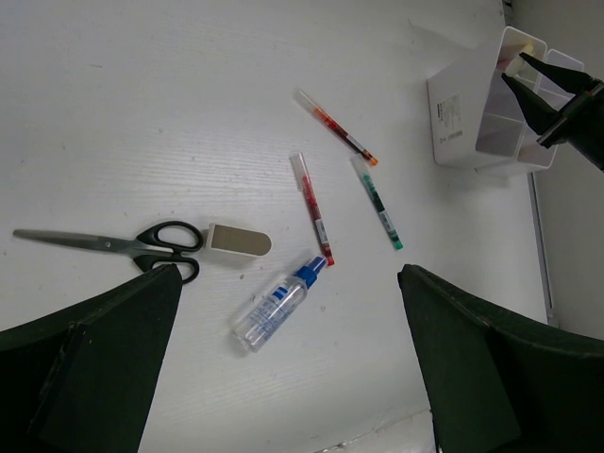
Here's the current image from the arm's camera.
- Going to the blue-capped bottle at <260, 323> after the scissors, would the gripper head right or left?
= right
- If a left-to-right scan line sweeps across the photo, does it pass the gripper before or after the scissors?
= after
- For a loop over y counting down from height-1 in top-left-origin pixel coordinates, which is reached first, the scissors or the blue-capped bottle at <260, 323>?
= the blue-capped bottle
